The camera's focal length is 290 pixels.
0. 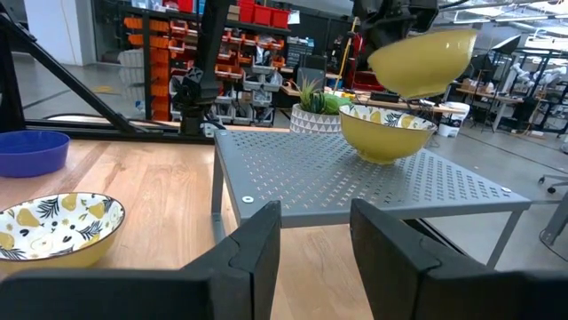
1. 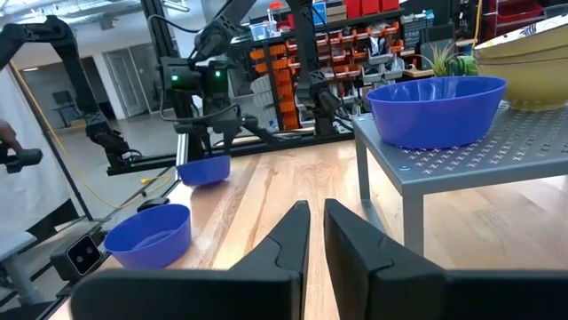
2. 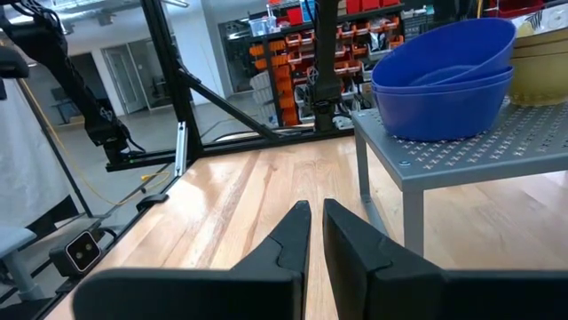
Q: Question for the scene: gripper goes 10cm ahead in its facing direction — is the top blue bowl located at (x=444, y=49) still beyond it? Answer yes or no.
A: yes
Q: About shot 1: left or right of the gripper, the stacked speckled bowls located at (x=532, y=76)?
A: The lateral correction needed for the stacked speckled bowls located at (x=532, y=76) is to the right.
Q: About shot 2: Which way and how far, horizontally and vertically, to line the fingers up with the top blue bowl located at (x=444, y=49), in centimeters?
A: Pointing the fingers straight at the top blue bowl located at (x=444, y=49) calls for a shift of 15.2cm to the right and 6.1cm up.
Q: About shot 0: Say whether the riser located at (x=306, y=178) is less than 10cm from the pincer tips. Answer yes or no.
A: no
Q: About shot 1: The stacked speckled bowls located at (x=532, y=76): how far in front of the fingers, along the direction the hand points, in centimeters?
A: The along-axis distance from the fingertips to the stacked speckled bowls located at (x=532, y=76) works out to 18.4cm.
